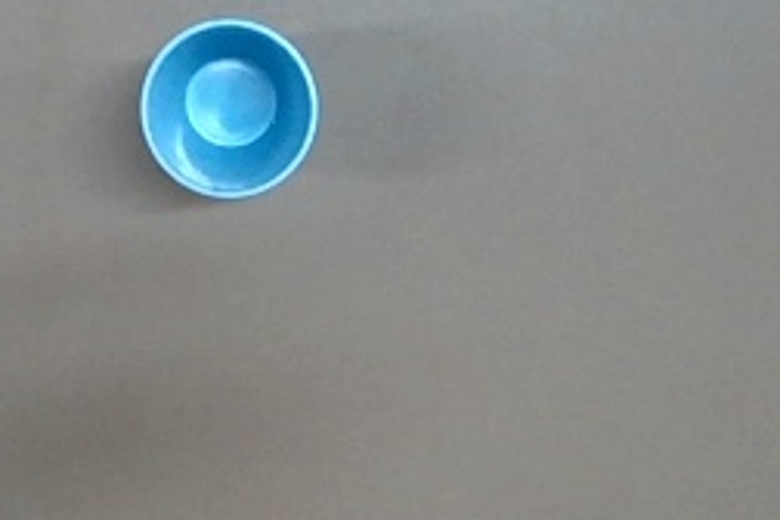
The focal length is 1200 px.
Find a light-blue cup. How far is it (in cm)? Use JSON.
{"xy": [227, 94], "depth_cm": 60.2}
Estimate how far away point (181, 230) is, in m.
0.642
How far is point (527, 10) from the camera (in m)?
0.627
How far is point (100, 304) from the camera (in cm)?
64.7
